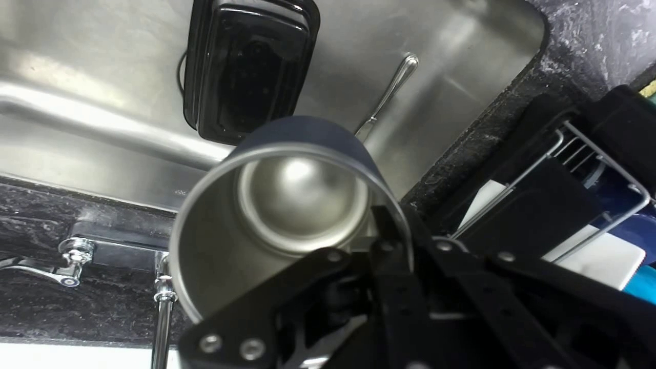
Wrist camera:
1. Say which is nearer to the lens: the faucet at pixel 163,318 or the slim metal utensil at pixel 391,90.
The faucet.
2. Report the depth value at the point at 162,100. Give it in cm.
51.0 cm.
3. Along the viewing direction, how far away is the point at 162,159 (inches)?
22.0 in.
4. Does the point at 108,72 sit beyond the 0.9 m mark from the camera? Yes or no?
No.
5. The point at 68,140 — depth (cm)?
48.2 cm.
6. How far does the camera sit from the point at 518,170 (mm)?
448 mm.
